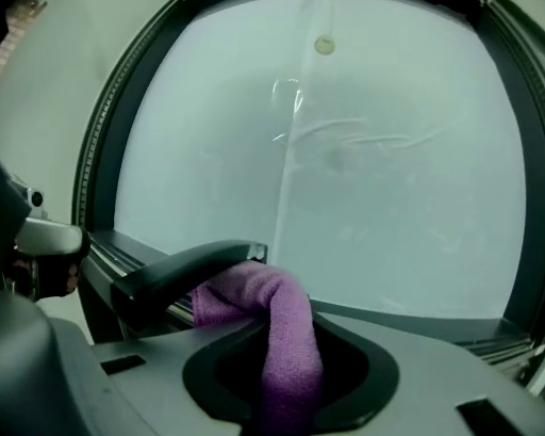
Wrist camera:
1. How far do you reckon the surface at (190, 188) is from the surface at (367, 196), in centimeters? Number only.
23.6
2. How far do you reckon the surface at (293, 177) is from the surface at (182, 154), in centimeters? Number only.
18.2
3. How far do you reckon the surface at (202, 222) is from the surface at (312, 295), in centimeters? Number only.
17.3
